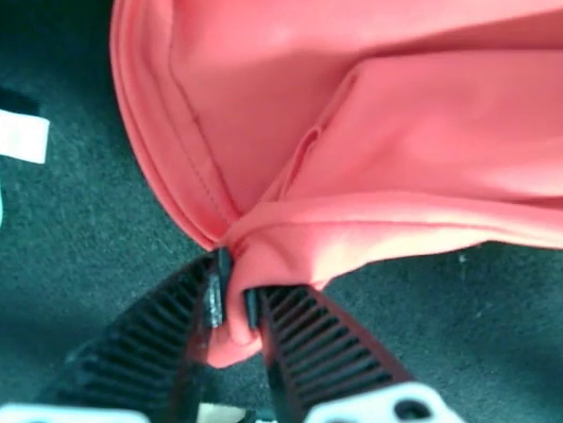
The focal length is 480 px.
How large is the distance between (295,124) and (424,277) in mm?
84

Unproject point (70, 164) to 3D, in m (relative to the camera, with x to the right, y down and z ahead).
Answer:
(-0.080, -0.018, 0.183)

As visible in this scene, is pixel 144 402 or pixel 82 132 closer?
pixel 144 402

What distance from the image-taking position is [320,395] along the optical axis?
8.2cm

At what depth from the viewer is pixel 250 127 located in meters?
0.162

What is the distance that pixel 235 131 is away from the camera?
0.163m

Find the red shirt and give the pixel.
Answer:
[396,119]

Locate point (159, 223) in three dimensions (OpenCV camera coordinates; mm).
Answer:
(-49, 5, 196)

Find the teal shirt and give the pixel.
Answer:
[12, 132]

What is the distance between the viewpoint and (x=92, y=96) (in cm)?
16.9

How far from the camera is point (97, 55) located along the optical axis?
16.2 cm

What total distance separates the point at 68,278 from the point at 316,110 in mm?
131

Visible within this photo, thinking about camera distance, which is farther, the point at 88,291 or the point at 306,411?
the point at 88,291

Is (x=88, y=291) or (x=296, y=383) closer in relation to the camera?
(x=296, y=383)

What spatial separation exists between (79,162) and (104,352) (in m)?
0.113

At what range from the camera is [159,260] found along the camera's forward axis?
0.205 meters

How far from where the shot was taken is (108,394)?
0.264ft

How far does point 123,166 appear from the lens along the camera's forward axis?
0.183 metres

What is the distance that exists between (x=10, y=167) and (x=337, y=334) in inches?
5.88
